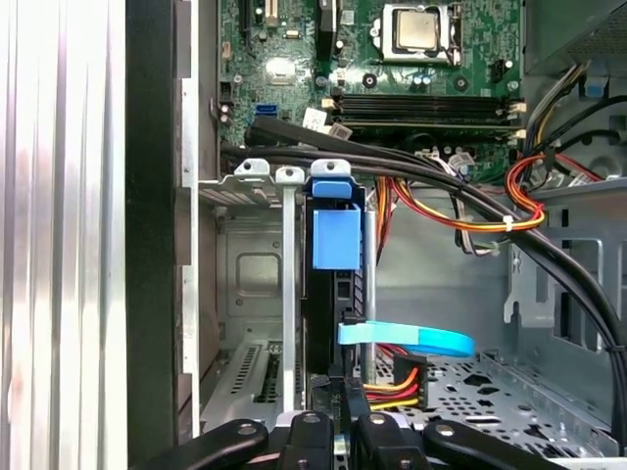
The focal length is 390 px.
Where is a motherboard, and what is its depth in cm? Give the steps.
Position in the image: (416, 73)
Edges: (220, 91), (519, 91)
Size in the image = 519 - 220 = 299 px
Actual size ≈ 24.2 cm
Distance from the camera = focal length * actual size / size in the image = 390 * 24.2 / 299 = 31.6 cm
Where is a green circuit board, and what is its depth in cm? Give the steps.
Position in the image: (272, 69)
Edges: (220, 71), (519, 71)
Size in the image = 519 - 220 = 299 px
Actual size ≈ 24.5 cm
Distance from the camera = focal length * actual size / size in the image = 390 * 24.5 / 299 = 32.0 cm
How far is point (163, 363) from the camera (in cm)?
15.2
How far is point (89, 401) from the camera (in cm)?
32.6
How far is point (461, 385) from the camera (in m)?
0.28
